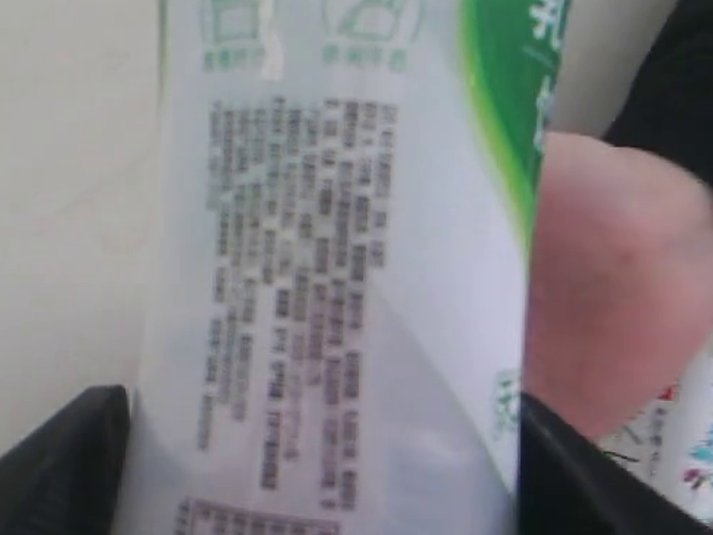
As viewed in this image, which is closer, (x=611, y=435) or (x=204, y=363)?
(x=204, y=363)

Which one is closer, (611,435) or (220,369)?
(220,369)

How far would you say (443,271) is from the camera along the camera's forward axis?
0.082 meters

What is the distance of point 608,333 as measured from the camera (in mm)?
193

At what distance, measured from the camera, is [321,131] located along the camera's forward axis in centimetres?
8.0

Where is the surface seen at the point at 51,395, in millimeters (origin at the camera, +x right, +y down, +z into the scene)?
(-127, 54, 295)

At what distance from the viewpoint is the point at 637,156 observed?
0.206 m

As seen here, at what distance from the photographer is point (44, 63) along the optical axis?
11.98 inches

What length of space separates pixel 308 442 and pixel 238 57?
0.145 feet

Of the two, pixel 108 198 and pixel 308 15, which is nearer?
pixel 308 15

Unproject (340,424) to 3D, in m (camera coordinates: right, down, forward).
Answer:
(-0.002, 0.017, 0.078)

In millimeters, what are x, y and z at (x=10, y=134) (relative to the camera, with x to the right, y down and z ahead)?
(-148, -57, 300)

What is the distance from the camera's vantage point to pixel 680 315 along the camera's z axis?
0.192 metres

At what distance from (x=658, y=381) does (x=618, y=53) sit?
7.92 inches

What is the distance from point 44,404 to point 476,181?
264mm

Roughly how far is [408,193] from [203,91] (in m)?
0.027

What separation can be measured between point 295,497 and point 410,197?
3.5 cm

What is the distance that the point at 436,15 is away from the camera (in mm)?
81

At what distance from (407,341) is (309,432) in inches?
0.57

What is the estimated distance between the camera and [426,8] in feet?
0.264

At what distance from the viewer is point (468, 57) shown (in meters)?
0.082
